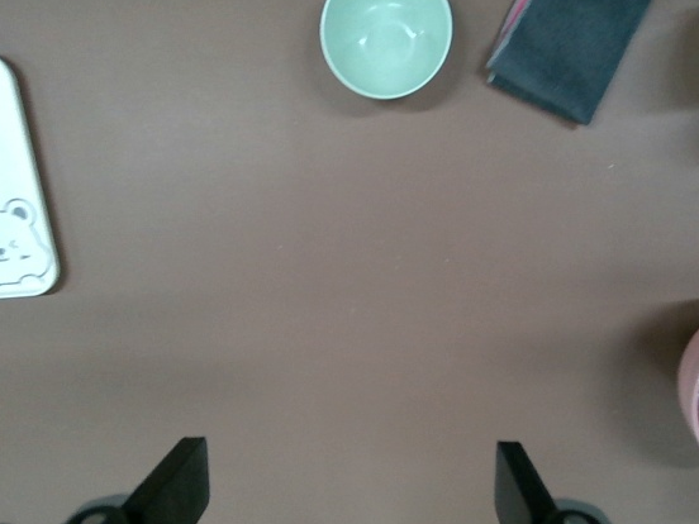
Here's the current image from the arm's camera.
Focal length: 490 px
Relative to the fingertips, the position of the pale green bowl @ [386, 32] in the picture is higher.
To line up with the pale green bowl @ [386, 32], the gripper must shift right.
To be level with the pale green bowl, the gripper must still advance 35.2 cm.
